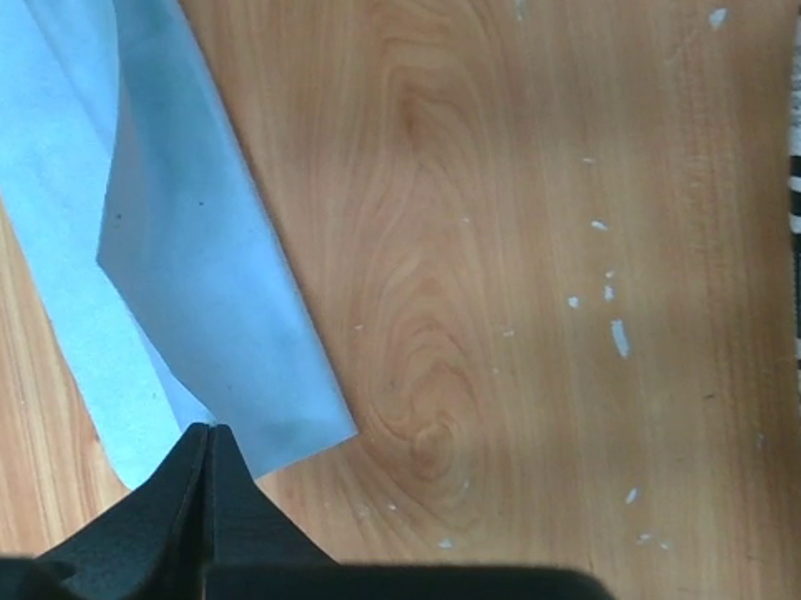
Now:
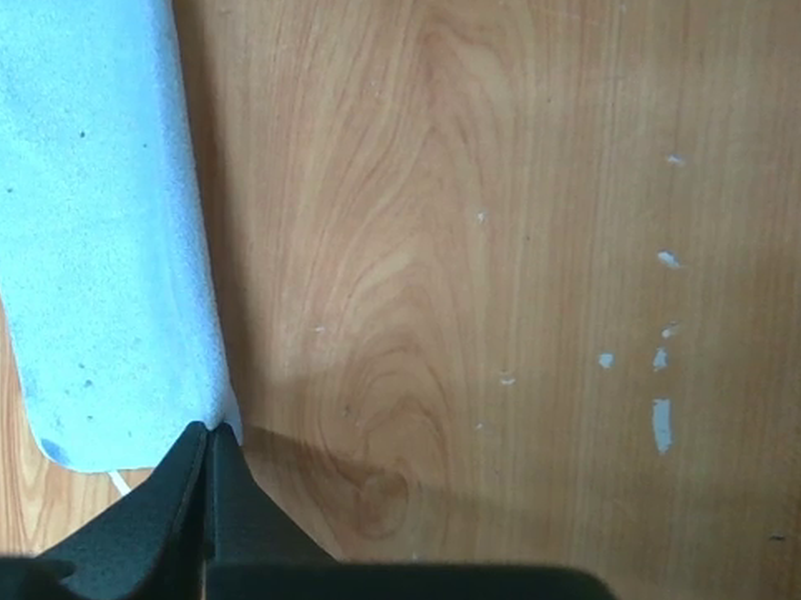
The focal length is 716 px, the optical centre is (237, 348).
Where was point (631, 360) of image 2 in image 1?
[590, 298]
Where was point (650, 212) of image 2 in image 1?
[580, 197]
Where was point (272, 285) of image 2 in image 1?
[315, 302]
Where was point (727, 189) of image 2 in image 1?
[625, 173]
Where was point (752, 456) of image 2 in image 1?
[681, 345]
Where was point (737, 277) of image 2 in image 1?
[644, 228]
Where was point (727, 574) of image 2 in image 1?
[685, 430]
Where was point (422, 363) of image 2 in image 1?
[444, 335]
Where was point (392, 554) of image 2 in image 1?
[448, 488]
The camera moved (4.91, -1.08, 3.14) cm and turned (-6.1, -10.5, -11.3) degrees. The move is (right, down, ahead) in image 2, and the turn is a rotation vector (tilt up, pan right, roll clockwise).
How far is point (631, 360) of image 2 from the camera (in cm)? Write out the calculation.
Match in image 1: (590, 298)
Lens distortion: small
With the camera's turn undone = (590, 298) rotated by (6.1, 10.5, 11.3) degrees = (786, 304)
Parallax in x = 786 - 631 = 155 px
Pixels from centre = 786 - 237 = 549 px
Depth = (focal length * move right - pixels from centre * move ahead) / parallax = (716 * 4.91 - 549 * 3.14) / 155 = (3515.56 - 1723.86) / 155 = 1791.7 / 155 = 11.6 cm
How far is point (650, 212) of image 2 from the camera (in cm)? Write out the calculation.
Match in image 1: (580, 197)
Lens distortion: small
With the camera's turn undone = (580, 197) rotated by (6.1, 10.5, 11.3) degrees = (806, 188)
Parallax in x = 806 - 650 = 156 px
Pixels from centre = 806 - 237 = 569 px
Depth = (focal length * move right - pixels from centre * move ahead) / parallax = (716 * 4.91 - 569 * 3.14) / 156 = (3515.56 - 1786.66) / 156 = 1728.9 / 156 = 11.1 cm
